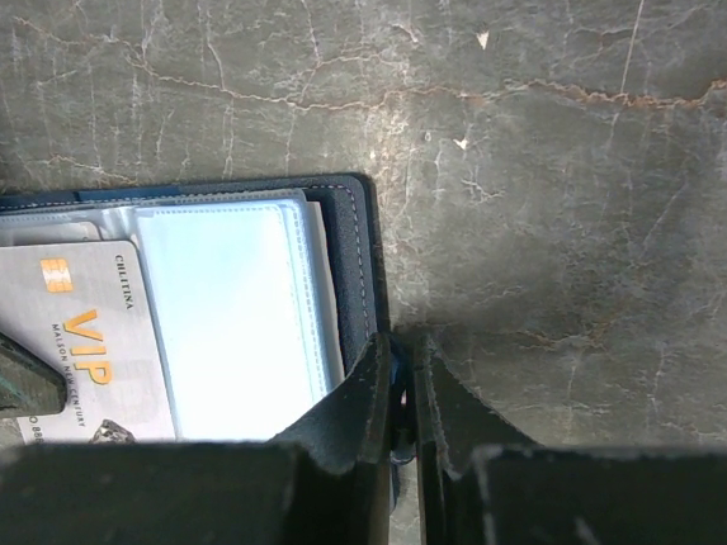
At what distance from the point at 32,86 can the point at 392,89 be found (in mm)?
123

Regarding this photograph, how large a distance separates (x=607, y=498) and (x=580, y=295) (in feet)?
0.353

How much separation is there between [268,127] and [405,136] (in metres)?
0.040

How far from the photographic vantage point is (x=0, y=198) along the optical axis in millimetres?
204

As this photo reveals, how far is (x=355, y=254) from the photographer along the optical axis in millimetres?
150

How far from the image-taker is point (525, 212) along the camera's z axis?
13.1cm

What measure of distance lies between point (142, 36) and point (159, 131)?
2.6 centimetres

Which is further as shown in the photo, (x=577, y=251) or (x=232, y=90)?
(x=232, y=90)

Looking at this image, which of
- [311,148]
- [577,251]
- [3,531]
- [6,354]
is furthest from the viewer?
[6,354]

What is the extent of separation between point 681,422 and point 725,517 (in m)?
0.117

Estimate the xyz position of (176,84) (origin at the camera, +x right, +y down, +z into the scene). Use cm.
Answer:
(-5.3, -5.4, 16.2)

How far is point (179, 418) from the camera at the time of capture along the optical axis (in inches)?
7.22

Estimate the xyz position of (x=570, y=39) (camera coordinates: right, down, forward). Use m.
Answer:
(0.046, -0.051, 0.118)

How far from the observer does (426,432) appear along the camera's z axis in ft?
0.269

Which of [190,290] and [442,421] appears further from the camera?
[190,290]

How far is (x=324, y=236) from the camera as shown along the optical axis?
0.494ft

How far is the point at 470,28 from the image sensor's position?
0.412ft

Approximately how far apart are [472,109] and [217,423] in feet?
0.405

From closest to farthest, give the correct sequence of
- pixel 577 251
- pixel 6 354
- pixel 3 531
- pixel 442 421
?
1. pixel 3 531
2. pixel 442 421
3. pixel 577 251
4. pixel 6 354

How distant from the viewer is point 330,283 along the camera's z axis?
154 mm

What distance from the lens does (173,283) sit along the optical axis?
0.169 meters

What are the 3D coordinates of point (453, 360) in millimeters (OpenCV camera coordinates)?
(25, 24, 150)

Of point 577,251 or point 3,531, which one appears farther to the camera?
point 577,251
